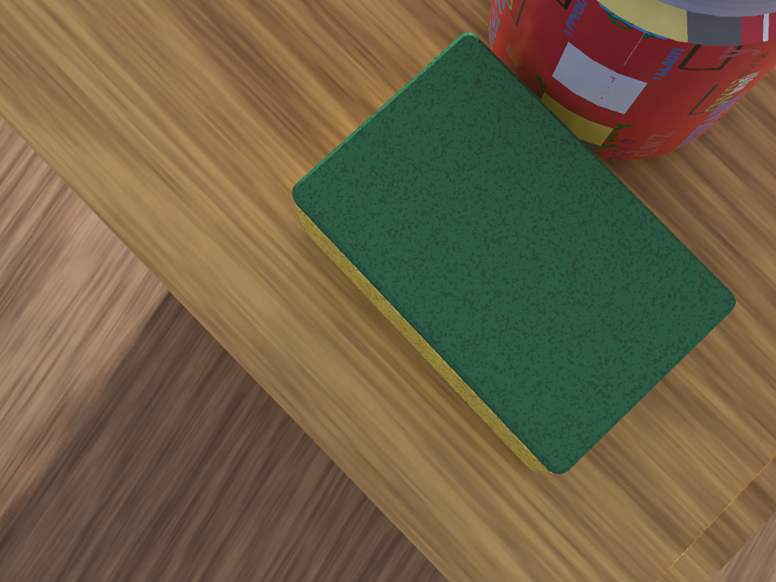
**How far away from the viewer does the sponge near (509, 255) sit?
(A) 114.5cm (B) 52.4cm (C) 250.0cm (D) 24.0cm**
D

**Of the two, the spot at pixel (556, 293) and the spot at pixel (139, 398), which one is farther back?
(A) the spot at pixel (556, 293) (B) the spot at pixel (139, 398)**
B

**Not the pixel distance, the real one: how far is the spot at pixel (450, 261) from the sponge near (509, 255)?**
1.4cm.

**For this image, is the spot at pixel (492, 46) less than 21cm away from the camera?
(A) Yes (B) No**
B

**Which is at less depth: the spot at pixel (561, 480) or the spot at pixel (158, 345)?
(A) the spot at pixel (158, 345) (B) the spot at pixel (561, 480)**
B

